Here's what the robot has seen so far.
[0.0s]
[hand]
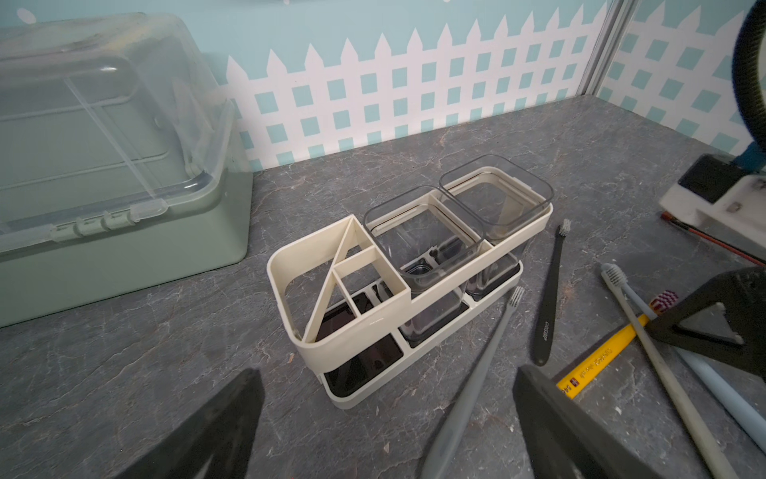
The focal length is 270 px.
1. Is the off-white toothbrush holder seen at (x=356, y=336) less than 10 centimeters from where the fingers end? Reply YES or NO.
YES
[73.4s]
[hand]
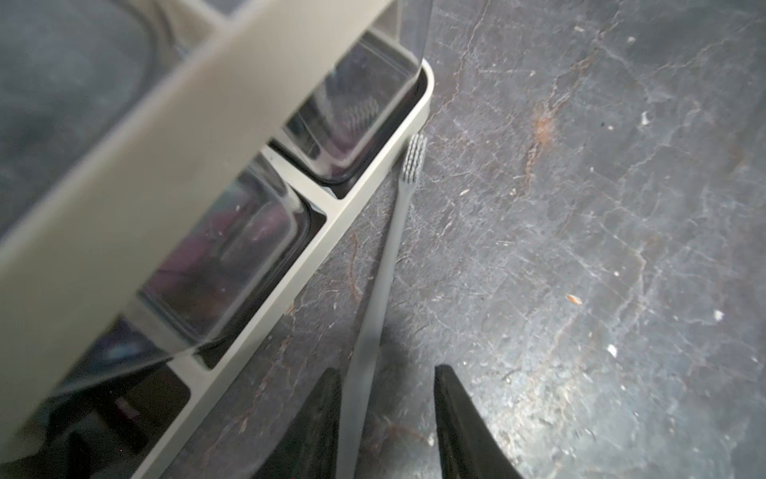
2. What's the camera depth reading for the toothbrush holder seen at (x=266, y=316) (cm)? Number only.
10.5
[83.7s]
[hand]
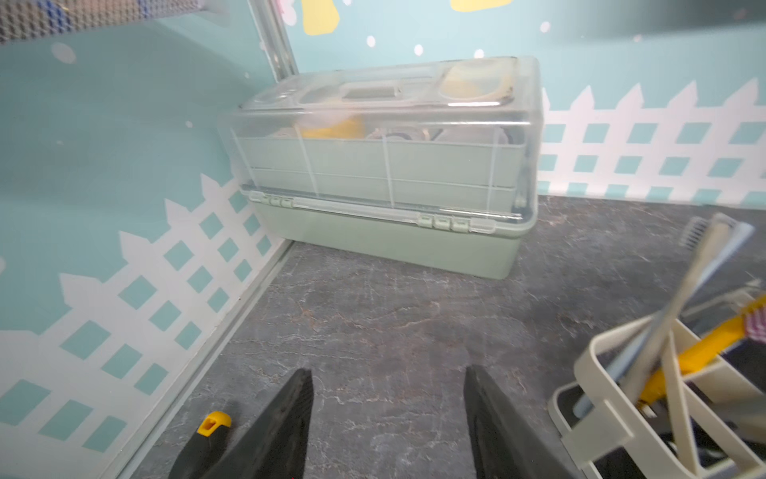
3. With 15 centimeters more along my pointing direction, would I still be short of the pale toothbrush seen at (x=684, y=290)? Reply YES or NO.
NO
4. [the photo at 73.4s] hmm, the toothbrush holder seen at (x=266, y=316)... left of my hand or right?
left
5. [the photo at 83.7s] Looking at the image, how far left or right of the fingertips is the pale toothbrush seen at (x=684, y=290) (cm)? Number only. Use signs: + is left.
-18.7
